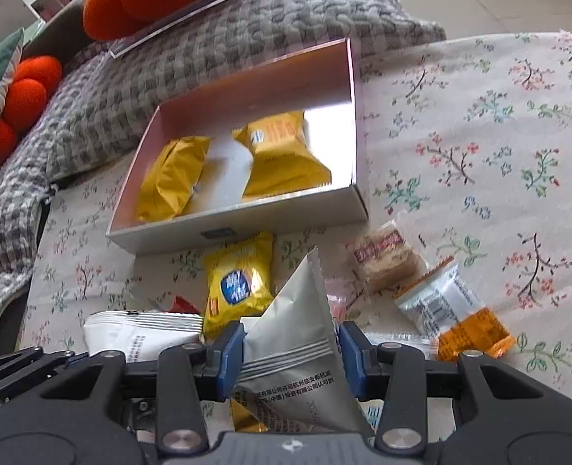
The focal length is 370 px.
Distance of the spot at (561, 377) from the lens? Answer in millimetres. 166 millimetres
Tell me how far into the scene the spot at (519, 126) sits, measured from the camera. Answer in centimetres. 26.6 centimetres
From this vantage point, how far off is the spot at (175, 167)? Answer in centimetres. 35.3 centimetres
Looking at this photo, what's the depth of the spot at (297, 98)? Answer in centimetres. 38.9 centimetres
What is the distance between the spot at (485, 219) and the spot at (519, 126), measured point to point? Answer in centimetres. 10.4 centimetres
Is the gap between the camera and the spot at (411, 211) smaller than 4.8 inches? no
